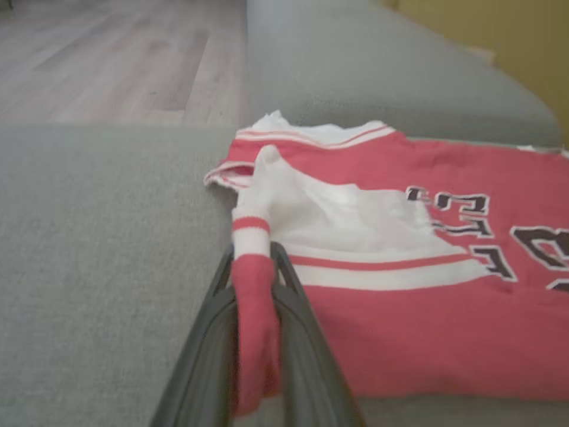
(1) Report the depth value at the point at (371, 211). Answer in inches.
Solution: 7.6
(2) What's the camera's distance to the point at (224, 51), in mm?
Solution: 1650
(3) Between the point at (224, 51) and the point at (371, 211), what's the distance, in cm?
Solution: 176.9
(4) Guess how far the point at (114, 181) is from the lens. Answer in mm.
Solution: 206
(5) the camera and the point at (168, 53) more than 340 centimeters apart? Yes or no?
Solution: No.
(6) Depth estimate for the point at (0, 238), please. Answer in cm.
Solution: 15.6
